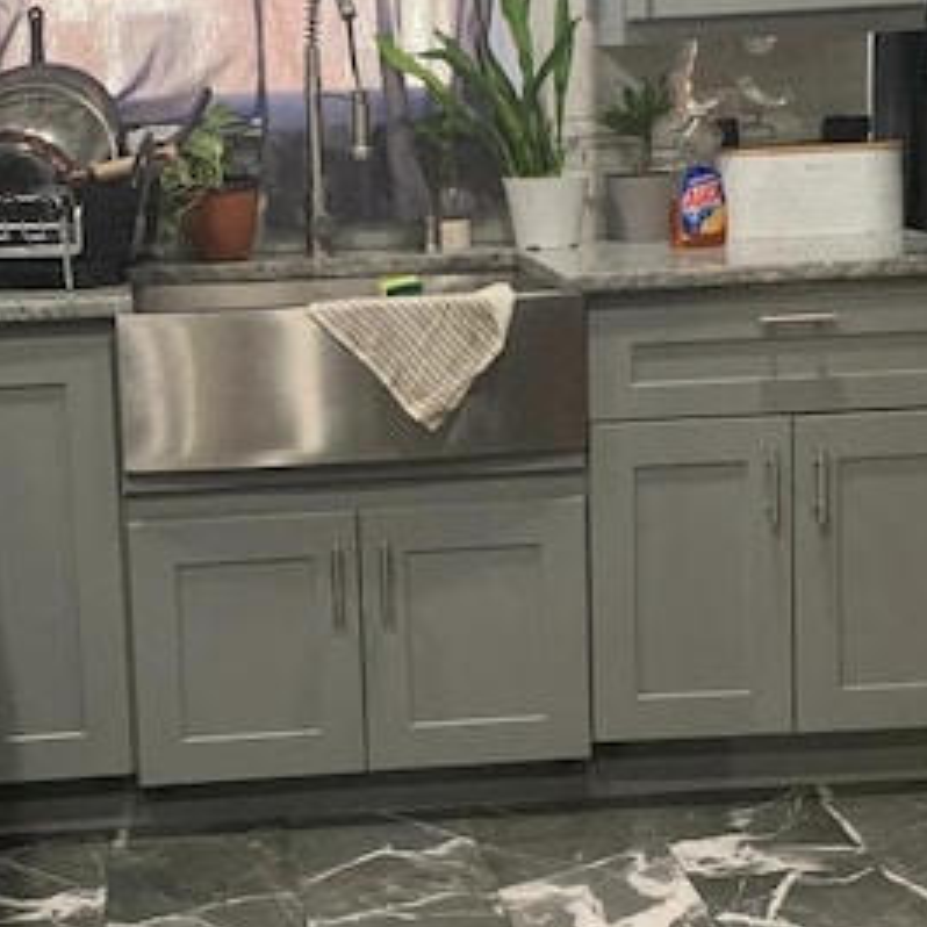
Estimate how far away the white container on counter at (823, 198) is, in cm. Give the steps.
Endpoints: (724, 198), (903, 197)
True size ≈ 30.7 cm
Size in pixels = √((903 − 724)² + (198 − 197)²) = 179 px
Focal length ≈ 2210 px
Distance from the camera = focal length × true size ÷ size in pixels = 2210 × 30.7 ÷ 179 = 379.0 cm
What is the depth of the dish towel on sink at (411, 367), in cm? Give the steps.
Endpoints: (307, 313), (514, 313)
True size ≈ 32.1 cm
Size in pixels = 514 − 307 = 207 px
Distance from the camera = focal length × true size ÷ size in pixels = 2210 × 32.1 ÷ 207 = 342.7 cm
